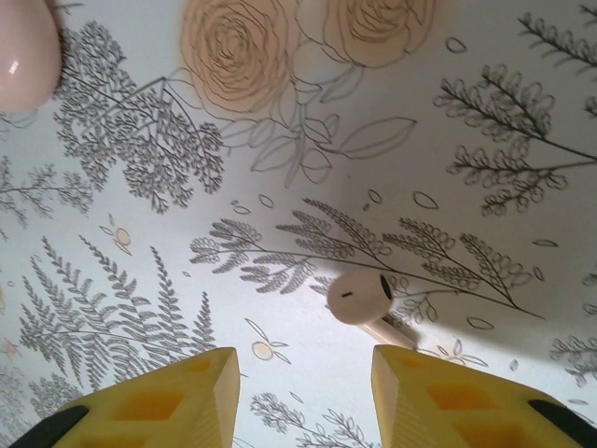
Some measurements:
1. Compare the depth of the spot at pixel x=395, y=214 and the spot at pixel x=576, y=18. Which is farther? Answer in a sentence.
That would be the spot at pixel x=395, y=214.
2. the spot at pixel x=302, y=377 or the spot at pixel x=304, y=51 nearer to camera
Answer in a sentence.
The nearer one is the spot at pixel x=304, y=51.
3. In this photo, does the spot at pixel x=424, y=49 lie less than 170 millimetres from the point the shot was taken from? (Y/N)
Y
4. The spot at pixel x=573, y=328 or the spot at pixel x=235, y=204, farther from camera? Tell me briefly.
The spot at pixel x=235, y=204, by depth.
